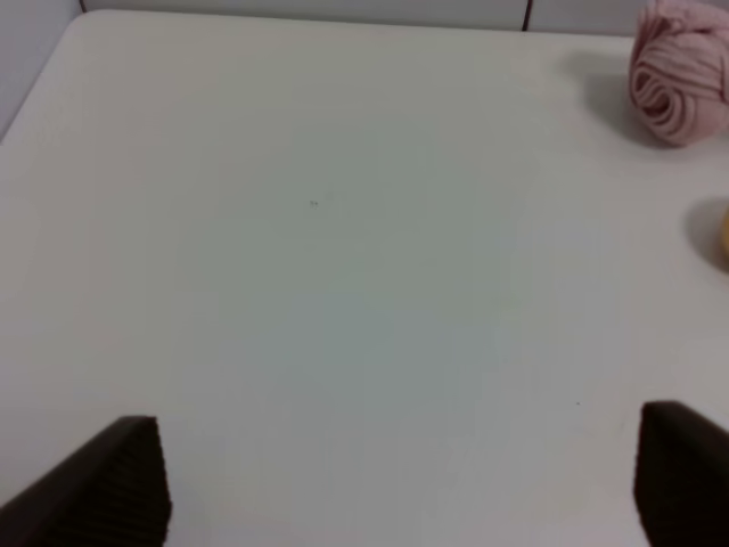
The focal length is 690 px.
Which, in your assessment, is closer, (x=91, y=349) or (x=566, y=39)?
(x=91, y=349)

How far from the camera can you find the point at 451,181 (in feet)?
1.55

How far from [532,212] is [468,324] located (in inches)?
4.25

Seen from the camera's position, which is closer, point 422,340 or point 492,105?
point 422,340

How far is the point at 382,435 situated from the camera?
1.133ft

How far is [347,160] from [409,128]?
0.195 feet

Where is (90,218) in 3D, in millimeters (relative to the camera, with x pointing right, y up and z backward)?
(-171, 37, -426)

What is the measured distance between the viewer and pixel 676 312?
16.31 inches

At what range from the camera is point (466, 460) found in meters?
0.34

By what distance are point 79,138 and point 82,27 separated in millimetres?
141

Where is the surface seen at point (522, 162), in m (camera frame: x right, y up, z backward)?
(0.108, 0.082, -0.493)

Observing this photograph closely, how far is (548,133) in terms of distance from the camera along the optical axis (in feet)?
1.69

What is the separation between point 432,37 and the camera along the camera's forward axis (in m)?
0.59

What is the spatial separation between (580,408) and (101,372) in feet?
0.82

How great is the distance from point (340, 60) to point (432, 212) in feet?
0.59

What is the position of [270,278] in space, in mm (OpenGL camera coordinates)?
(-59, 0, -406)

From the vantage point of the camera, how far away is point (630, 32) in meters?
0.59

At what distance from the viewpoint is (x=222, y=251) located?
41.7cm

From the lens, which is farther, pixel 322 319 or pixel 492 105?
pixel 492 105

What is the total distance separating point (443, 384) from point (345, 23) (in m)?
0.36

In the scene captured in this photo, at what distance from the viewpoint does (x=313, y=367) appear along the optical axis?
368 millimetres
